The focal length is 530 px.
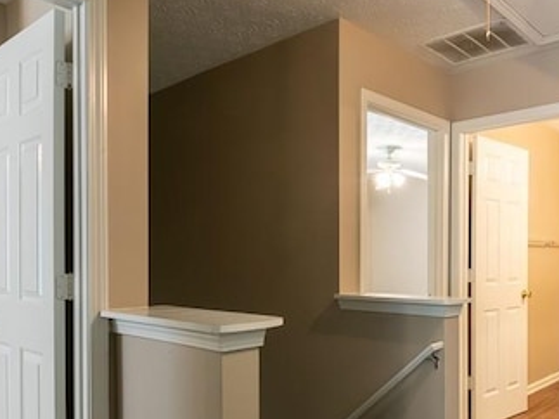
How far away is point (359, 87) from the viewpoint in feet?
9.70

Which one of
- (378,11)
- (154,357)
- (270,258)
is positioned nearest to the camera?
(154,357)

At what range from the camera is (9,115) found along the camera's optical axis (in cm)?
232

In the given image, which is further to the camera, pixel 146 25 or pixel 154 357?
pixel 146 25

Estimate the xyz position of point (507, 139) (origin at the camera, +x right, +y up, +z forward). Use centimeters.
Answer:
(184, 57, 405)

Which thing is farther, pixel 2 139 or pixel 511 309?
pixel 511 309

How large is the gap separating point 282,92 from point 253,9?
0.52 metres

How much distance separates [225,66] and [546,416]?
11.1 feet

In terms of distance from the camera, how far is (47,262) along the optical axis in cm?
201

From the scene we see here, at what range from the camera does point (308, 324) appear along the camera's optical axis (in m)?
2.96

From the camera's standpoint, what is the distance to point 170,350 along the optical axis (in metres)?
1.63

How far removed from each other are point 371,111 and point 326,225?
0.73 metres

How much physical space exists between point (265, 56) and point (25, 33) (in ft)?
4.70

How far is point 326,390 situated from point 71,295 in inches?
59.5

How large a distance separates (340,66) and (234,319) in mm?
1775

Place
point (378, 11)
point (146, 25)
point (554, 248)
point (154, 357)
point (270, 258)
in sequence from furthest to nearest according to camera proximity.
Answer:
1. point (554, 248)
2. point (270, 258)
3. point (378, 11)
4. point (146, 25)
5. point (154, 357)

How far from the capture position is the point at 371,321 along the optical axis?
2.68 meters

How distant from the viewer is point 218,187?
12.3 feet

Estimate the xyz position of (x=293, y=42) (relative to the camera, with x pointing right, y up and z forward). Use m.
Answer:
(0.11, 0.94, 3.18)

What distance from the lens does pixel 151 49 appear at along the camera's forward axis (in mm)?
3476

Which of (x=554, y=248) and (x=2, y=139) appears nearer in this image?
(x=2, y=139)

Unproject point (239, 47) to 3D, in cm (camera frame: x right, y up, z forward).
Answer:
(-20, 96, 340)

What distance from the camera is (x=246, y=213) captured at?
3455 mm
